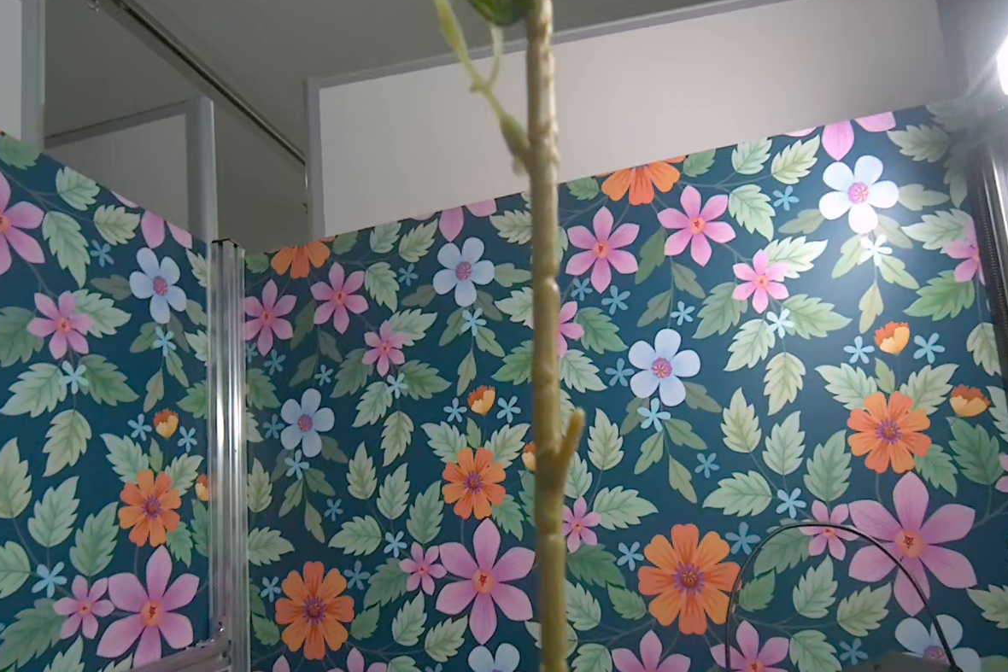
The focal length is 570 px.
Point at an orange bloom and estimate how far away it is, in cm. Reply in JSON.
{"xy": [688, 578], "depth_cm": 68.6}
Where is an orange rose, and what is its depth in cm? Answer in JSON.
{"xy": [893, 336], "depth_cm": 66.2}
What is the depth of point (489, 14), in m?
0.089
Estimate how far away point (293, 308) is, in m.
0.837
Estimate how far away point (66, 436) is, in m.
0.615
